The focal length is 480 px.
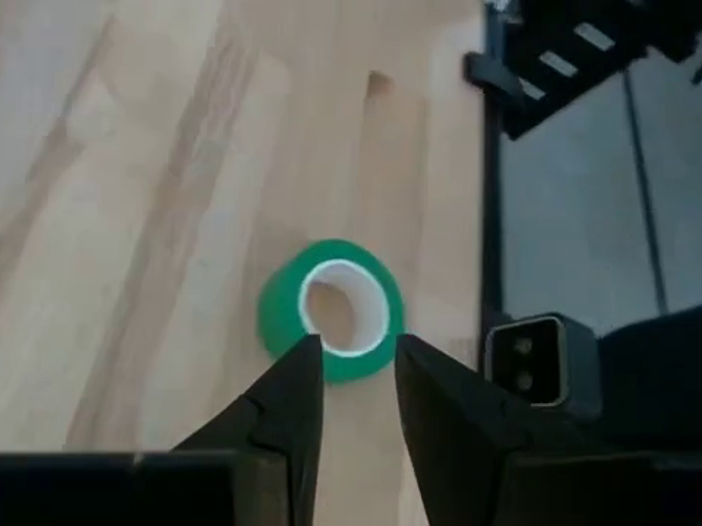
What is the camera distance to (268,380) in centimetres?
8.0

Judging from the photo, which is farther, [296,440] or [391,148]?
[391,148]

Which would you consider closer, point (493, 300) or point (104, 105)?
point (104, 105)

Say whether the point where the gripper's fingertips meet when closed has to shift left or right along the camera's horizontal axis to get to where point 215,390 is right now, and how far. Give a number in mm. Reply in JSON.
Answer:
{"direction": "left", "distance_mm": 56}

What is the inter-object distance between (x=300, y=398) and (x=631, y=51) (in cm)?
61.9

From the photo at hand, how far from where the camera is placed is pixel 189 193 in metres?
0.213

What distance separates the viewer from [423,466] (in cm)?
8.8

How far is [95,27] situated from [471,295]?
0.242 m

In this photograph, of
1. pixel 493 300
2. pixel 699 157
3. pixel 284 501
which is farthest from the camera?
pixel 699 157

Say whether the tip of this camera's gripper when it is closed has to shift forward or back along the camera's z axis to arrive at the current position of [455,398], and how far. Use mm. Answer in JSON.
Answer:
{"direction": "back", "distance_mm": 35}

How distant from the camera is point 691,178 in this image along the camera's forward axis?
250.3 centimetres

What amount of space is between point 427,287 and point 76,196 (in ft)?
0.589

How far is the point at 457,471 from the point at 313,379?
0.027m

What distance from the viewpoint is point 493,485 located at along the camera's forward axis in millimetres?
62

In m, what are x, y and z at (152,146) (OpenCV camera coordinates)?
(-0.091, -0.054, 0.211)

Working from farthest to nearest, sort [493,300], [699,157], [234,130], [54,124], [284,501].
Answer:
[699,157] → [493,300] → [234,130] → [54,124] → [284,501]

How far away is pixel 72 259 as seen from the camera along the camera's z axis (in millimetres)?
177

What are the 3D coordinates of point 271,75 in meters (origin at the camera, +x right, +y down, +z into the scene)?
(-0.045, -0.105, 0.263)

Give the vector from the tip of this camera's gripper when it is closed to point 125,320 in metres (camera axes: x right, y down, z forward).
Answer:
(-0.090, 0.003, 0.070)

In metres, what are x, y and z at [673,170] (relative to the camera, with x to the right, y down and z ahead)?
(1.574, -0.455, 2.444)

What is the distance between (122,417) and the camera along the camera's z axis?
0.550 ft

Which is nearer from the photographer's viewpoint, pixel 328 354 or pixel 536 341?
pixel 328 354

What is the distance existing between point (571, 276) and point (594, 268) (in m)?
0.155

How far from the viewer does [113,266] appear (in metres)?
0.184

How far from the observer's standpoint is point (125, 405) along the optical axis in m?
0.170

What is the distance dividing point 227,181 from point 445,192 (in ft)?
0.466

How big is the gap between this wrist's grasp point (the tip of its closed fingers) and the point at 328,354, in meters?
0.090
